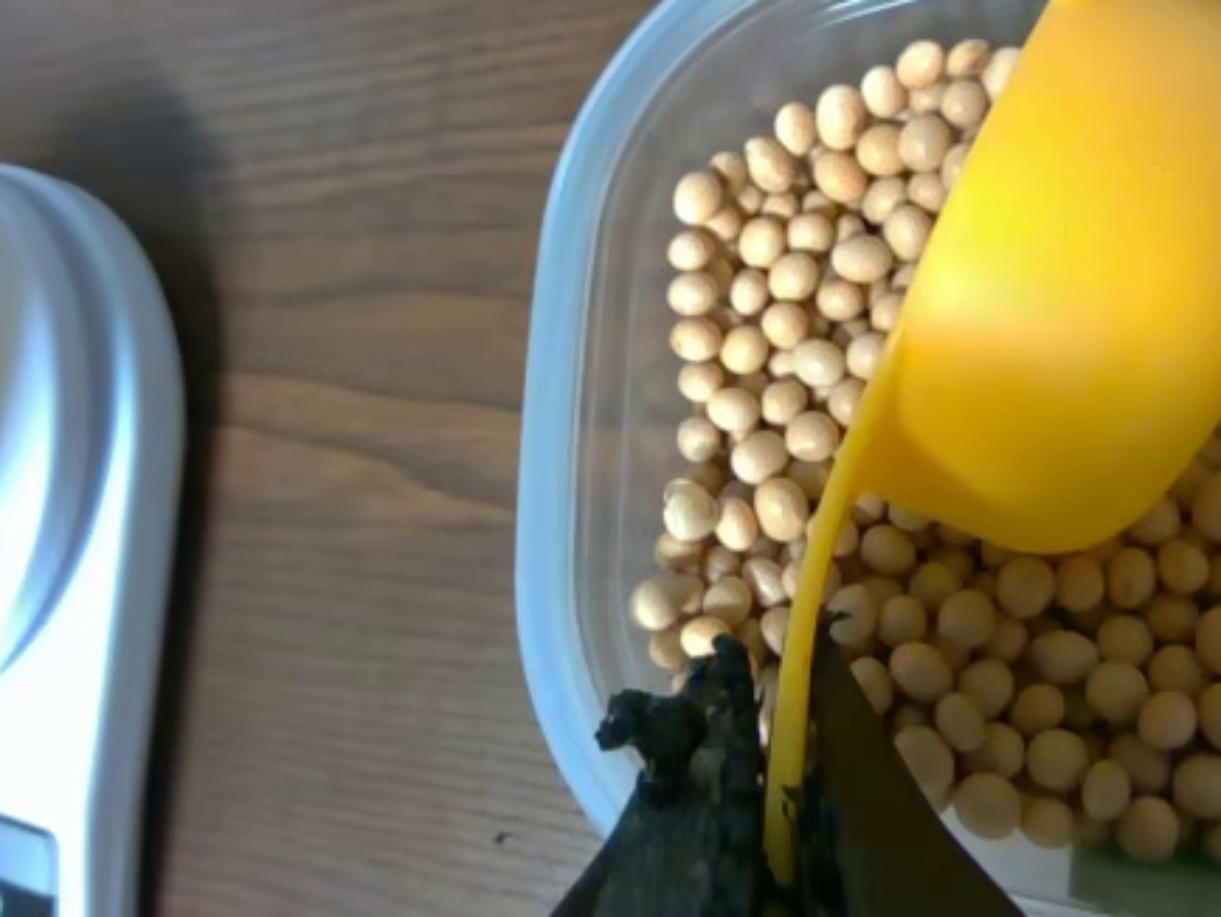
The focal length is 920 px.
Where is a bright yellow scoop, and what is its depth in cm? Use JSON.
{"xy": [1132, 217], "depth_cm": 8.4}
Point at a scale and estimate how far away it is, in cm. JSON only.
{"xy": [1, 696], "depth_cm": 21.7}
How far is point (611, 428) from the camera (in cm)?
11.3
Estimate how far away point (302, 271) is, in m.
0.228
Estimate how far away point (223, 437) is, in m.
0.231
